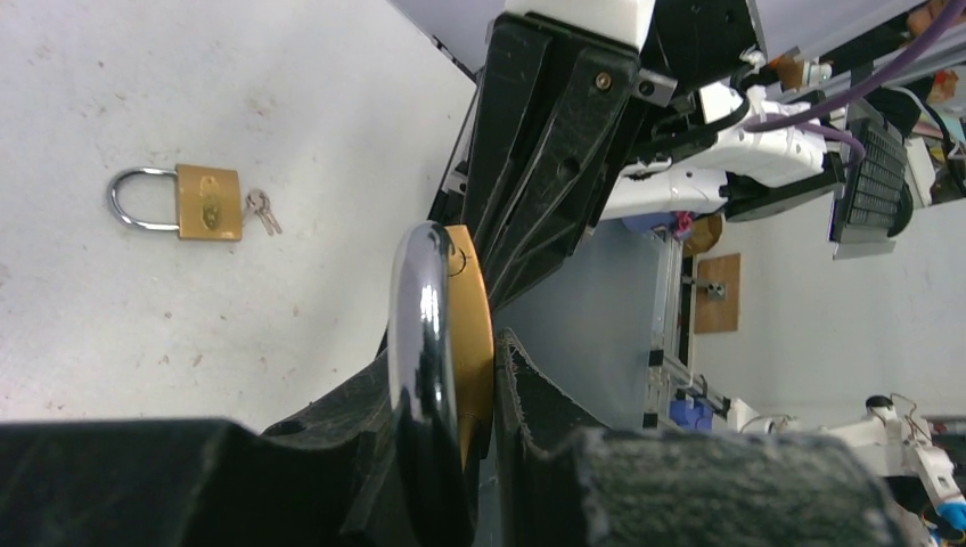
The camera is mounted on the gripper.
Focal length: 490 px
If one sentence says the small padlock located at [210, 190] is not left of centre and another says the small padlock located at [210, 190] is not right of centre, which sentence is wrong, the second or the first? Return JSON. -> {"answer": "the first"}
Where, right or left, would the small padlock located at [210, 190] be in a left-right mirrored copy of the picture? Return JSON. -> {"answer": "right"}
